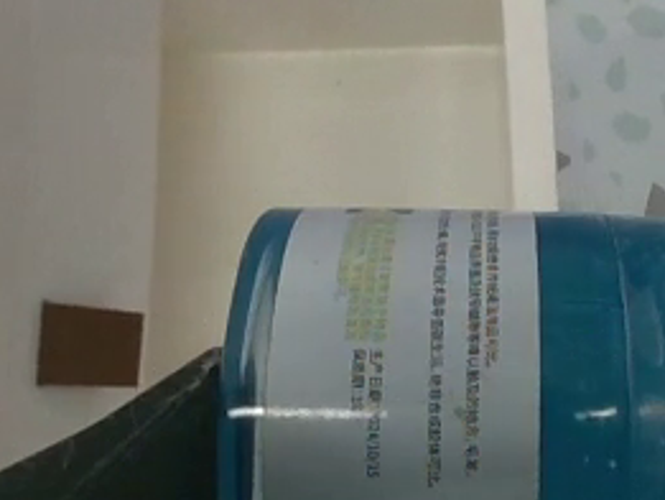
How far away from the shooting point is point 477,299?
0.123 meters

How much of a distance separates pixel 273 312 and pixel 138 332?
16.7 cm

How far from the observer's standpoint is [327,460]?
118mm

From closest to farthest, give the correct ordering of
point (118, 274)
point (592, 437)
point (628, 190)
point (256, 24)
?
point (592, 437)
point (118, 274)
point (256, 24)
point (628, 190)

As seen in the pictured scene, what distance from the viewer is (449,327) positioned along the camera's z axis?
122 millimetres

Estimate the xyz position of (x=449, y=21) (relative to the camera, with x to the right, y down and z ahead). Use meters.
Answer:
(0.042, -0.081, 0.355)

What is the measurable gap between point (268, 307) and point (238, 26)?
26.1 centimetres

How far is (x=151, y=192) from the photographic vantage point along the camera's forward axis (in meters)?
0.312

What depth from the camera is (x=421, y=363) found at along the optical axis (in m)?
0.119

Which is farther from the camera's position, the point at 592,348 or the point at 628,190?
the point at 628,190

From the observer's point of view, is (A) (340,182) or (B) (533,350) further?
(A) (340,182)

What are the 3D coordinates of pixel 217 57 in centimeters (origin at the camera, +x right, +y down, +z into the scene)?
(-4.3, -7.4, 39.8)

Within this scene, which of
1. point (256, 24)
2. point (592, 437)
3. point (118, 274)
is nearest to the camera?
point (592, 437)

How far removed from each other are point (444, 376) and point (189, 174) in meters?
0.289

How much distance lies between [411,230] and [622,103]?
1.102 feet

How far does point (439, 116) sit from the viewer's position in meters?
0.380

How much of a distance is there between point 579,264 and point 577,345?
0.013 m

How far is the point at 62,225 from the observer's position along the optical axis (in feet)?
0.848

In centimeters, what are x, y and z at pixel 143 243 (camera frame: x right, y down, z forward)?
(-5.4, -0.2, 30.5)

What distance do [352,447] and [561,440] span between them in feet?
0.080

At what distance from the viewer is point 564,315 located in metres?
0.121

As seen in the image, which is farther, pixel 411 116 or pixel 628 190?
pixel 628 190

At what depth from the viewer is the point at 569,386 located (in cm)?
11.6
